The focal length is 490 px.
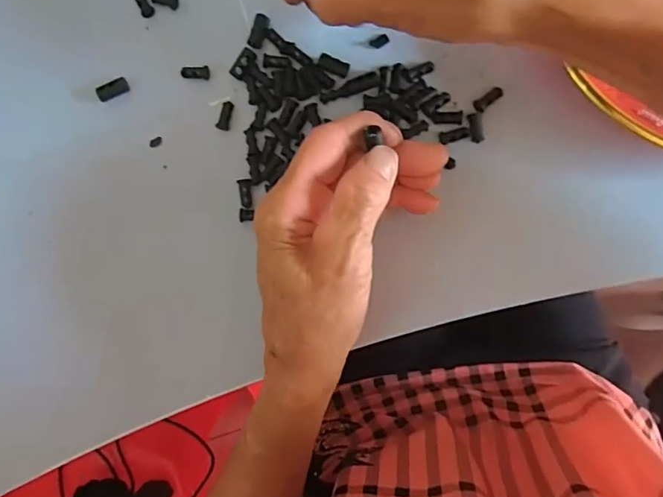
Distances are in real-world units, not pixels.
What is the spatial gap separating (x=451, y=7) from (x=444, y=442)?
26.1 cm

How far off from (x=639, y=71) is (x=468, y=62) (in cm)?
10.9

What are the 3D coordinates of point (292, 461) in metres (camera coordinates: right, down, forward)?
(-0.020, 0.110, 0.255)

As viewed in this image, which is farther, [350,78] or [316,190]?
[350,78]

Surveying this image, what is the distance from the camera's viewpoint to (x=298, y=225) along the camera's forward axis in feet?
0.712

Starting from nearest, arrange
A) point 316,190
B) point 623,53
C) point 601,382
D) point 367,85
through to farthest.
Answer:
point 623,53 < point 316,190 < point 367,85 < point 601,382

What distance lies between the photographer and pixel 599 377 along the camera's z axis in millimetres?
383

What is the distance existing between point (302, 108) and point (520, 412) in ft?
0.904

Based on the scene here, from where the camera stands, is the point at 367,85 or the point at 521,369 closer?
the point at 367,85

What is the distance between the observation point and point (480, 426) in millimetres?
359

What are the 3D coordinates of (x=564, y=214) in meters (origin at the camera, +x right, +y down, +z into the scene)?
(0.148, -0.022, 0.312)

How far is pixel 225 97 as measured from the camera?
28.4 cm

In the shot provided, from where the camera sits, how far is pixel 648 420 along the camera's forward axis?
39.5 cm

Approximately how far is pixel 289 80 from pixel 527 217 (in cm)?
17.6

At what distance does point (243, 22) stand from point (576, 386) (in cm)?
34.6

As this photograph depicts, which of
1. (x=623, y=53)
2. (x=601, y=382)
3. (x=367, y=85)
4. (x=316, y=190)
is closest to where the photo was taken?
(x=623, y=53)

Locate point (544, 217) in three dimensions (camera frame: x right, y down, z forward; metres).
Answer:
(0.137, -0.020, 0.317)

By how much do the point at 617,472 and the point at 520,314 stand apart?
138 millimetres

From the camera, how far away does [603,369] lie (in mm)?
398

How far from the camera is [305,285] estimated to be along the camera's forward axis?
210 millimetres

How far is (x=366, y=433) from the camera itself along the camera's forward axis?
367 mm

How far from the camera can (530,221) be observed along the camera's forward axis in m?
0.321
